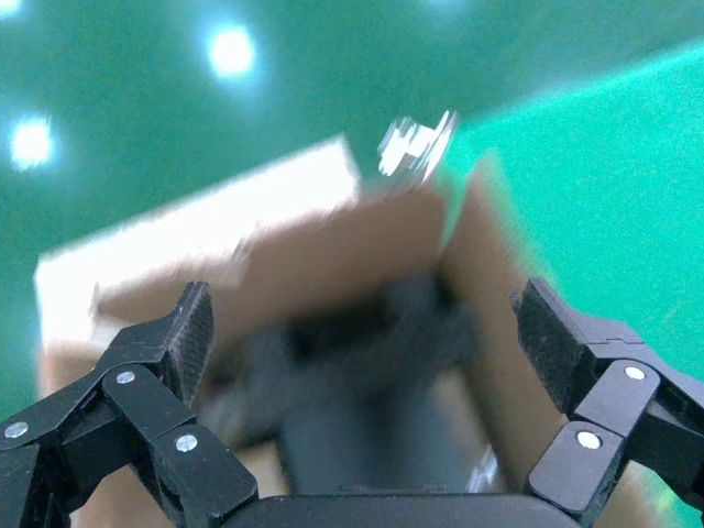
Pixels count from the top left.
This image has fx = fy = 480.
please estimate depth for the spot at <425, 78>
Measure in centimetres.
48.9 cm
From the camera, how far is the spot at <568, 127> in centimetres?
46.0 cm
How long would a straight line from the spot at <443, 408> to the spot at <450, 112> be in centimetres?
28.2 cm
Tell me: the spot at <129, 34> or the spot at <443, 408>, which is nearer the camera?
The spot at <443, 408>
Nearer to camera: the spot at <432, 447>, or the spot at <450, 112>?
The spot at <432, 447>
